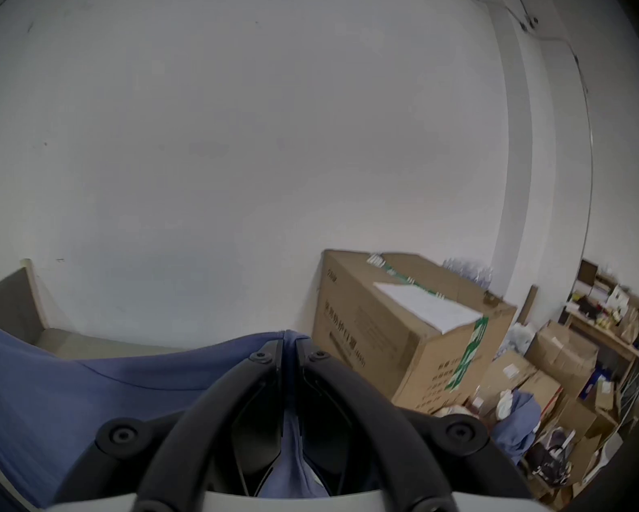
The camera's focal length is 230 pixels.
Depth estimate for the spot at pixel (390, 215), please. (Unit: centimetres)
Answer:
99.4 cm.
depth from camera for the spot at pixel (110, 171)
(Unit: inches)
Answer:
23.2 in.
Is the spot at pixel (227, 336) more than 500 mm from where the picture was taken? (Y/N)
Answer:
Y.
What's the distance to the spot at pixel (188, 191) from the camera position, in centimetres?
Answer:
72.2 cm.
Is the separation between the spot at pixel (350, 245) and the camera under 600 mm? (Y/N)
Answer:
N.
